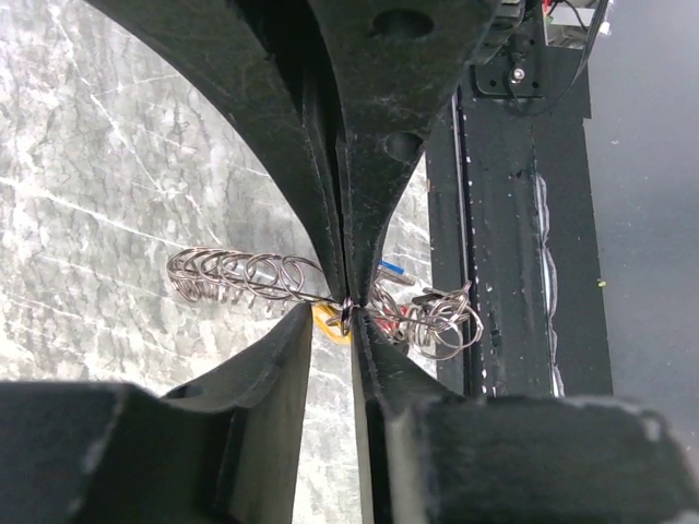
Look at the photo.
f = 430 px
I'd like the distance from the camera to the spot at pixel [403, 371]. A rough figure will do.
The spot at pixel [403, 371] sits about 9 centimeters away.
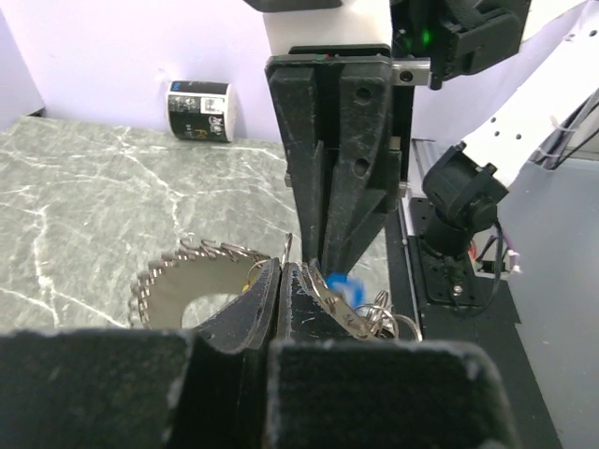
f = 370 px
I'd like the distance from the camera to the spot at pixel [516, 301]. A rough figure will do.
The spot at pixel [516, 301] sits about 47 centimeters away.
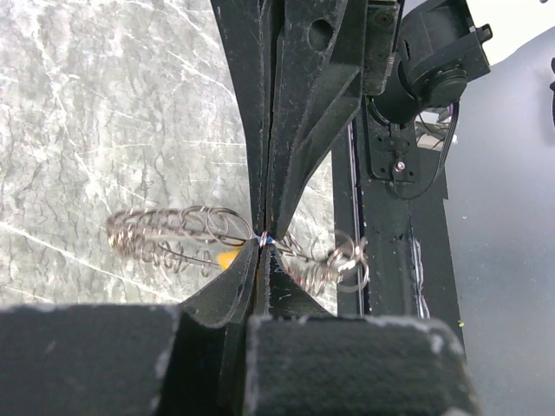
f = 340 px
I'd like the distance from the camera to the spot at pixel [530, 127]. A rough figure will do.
The spot at pixel [530, 127] sits about 51 centimeters away.
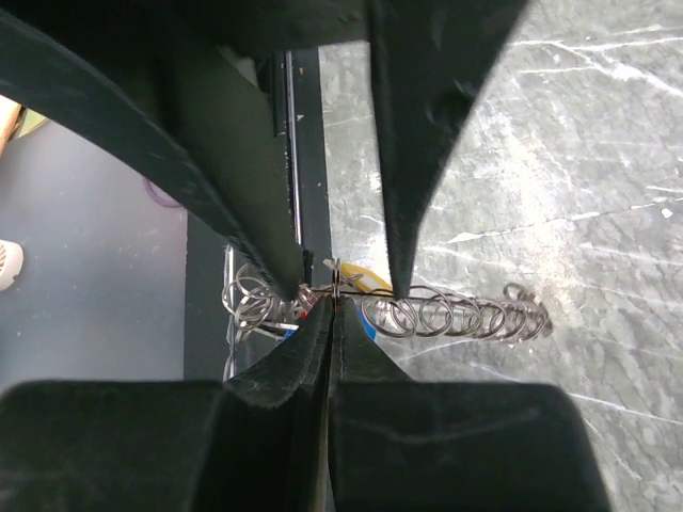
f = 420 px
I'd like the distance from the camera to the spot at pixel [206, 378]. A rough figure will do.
The spot at pixel [206, 378] sits about 38 centimeters away.
